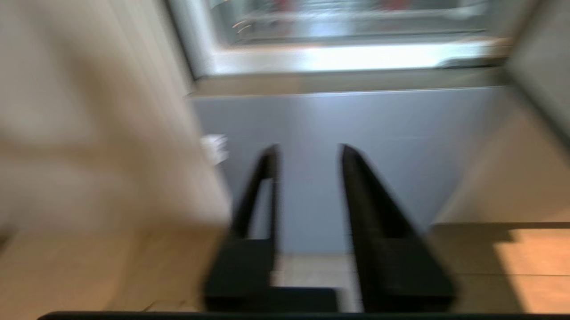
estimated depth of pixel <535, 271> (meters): 1.035
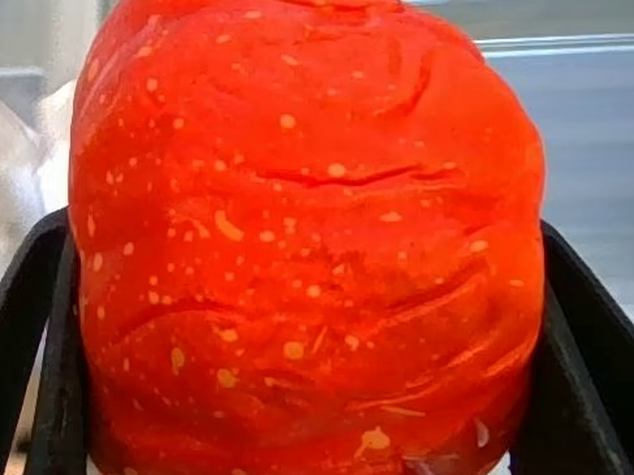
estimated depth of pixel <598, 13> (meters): 0.471
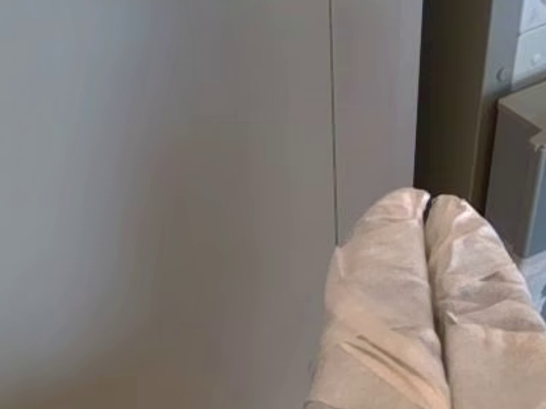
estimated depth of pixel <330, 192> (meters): 0.595
